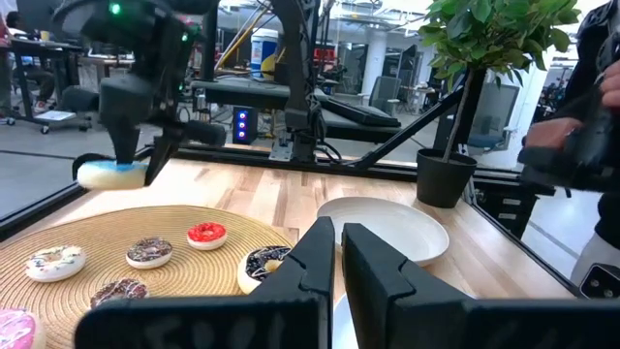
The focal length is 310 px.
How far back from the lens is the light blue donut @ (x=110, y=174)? 38.9 cm.
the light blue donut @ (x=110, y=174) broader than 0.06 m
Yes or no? No.
